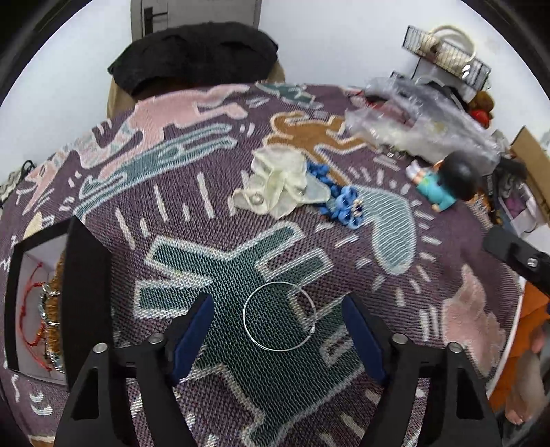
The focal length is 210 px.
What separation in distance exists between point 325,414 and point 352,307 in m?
0.085

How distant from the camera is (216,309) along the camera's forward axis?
0.137 m

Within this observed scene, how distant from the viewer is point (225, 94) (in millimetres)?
294

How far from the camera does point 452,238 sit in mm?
197

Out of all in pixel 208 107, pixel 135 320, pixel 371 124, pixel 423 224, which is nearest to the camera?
pixel 135 320

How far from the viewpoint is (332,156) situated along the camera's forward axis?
241mm

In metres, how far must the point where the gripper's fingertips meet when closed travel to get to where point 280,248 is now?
0.047

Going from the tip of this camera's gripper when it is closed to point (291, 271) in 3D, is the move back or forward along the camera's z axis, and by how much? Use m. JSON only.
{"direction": "forward", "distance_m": 0.028}

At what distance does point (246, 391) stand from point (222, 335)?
4.2cm

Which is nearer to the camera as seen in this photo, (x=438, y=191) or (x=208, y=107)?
(x=438, y=191)

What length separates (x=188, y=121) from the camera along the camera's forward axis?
0.260 meters

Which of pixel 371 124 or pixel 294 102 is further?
pixel 294 102

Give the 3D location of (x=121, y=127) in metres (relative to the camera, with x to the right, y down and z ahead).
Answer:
(-0.247, -0.177, 0.233)

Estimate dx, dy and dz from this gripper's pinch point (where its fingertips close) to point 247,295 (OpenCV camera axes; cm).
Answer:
(-2.1, 0.5, 1.5)

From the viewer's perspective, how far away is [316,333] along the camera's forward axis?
5.35 inches

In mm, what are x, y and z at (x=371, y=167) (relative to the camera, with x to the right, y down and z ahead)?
(122, -92, 242)

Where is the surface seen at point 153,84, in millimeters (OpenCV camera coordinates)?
(-304, -380, 347)

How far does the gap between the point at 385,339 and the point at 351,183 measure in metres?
0.185

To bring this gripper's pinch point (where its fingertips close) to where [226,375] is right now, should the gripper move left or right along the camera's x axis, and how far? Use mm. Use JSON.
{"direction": "left", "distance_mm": 32}

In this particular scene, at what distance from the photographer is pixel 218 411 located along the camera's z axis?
0.100 metres

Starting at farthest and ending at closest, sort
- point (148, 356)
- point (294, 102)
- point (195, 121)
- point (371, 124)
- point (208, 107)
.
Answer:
1. point (294, 102)
2. point (208, 107)
3. point (195, 121)
4. point (371, 124)
5. point (148, 356)

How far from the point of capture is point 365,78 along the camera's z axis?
662 mm

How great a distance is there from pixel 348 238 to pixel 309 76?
3.789 feet

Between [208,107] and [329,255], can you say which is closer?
[329,255]

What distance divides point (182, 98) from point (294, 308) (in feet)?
1.154

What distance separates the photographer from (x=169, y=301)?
13.6cm

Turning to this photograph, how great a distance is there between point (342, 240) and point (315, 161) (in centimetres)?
10.6
